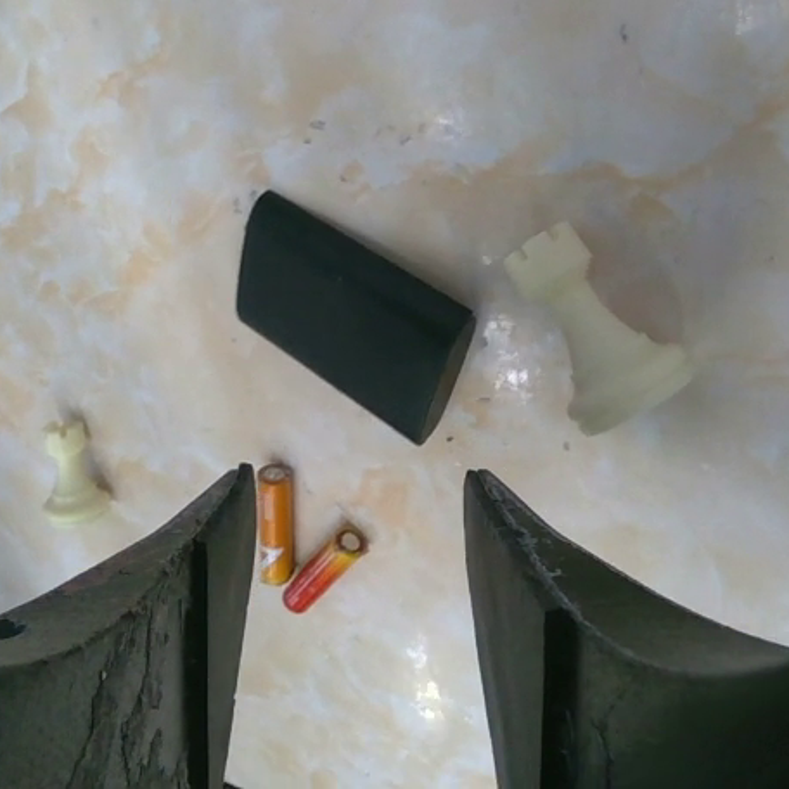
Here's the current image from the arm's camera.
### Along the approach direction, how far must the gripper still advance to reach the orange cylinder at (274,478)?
Estimated 4.2 centimeters.

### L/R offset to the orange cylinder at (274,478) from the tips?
2.7 centimeters left or so.

